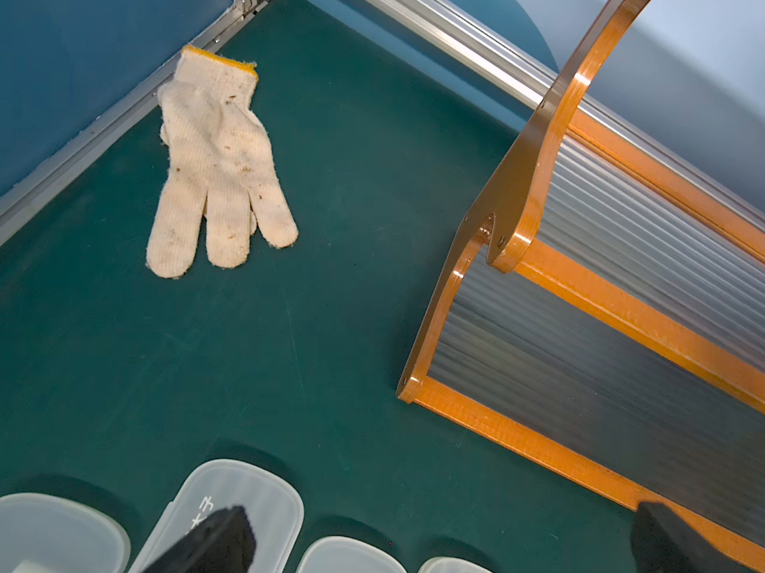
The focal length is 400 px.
Measured from the fingertips, the white glove @ (221, 183) is 31 centimeters away.
